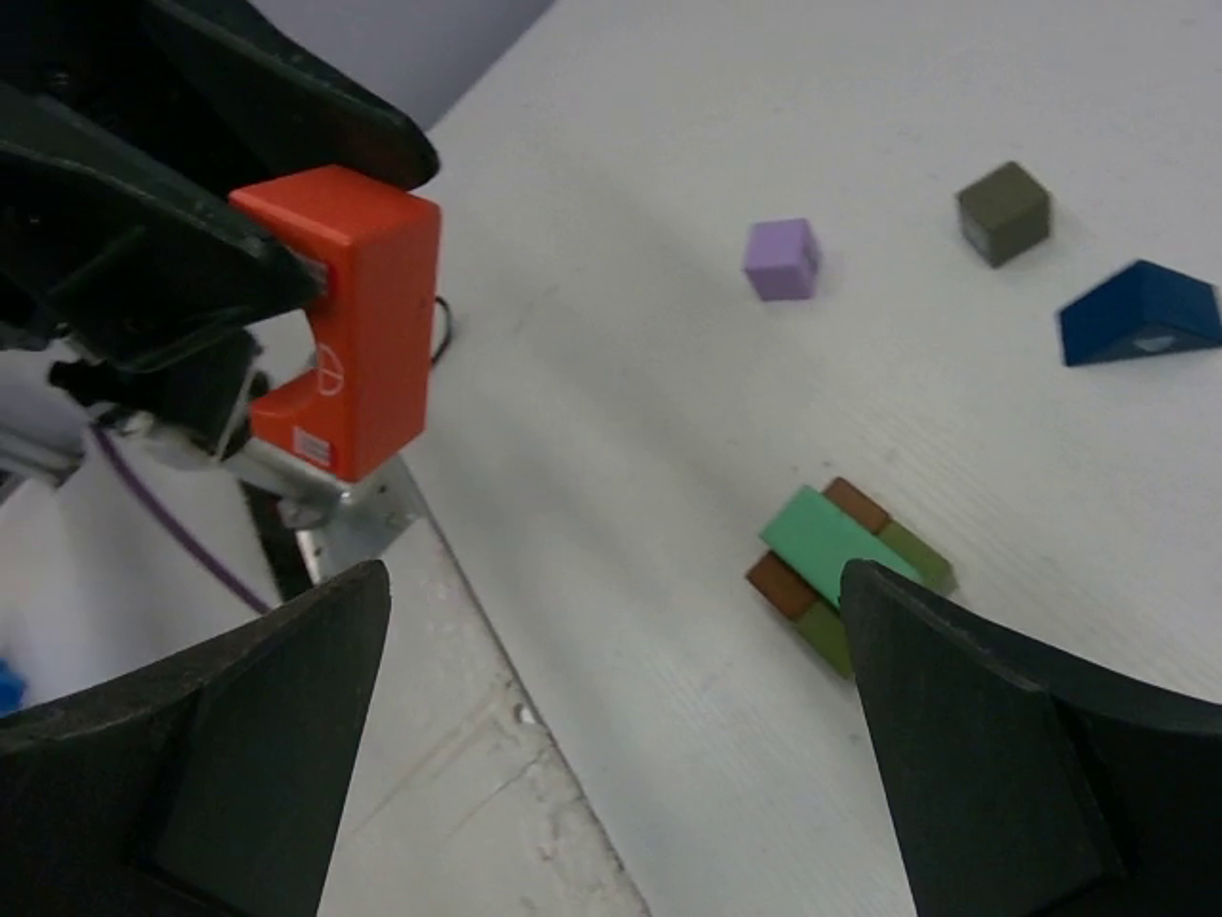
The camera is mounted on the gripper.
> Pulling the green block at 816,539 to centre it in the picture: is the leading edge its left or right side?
Left.
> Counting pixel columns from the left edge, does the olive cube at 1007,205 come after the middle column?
Yes.
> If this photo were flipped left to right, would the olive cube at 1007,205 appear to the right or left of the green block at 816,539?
Left.
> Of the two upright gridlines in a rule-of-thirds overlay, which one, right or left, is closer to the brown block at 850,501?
Right.
